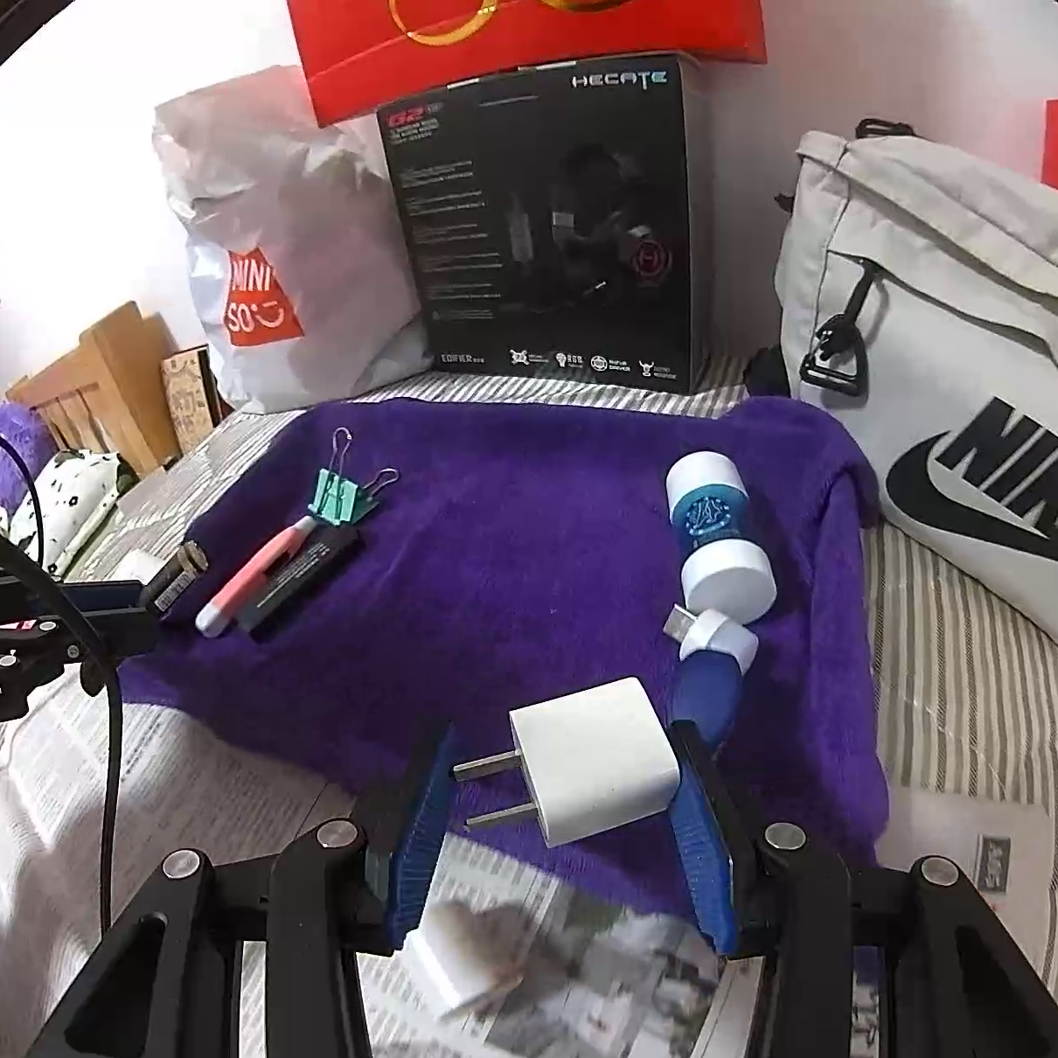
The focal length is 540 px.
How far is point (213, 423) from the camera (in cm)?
67.6
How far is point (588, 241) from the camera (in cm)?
28.6
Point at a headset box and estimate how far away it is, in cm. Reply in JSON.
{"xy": [548, 191], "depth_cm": 26.6}
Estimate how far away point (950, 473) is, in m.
0.19
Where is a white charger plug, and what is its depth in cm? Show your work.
Position in the image: (596, 759)
Edges: (545, 701), (584, 838)
Size in the image = √((584 − 545)² + (838 − 701)²) = 142 px
Real size ≈ 2.9 cm
Distance = focal length × real size / size in the image = 540 × 2.9 / 142 = 11.0 cm
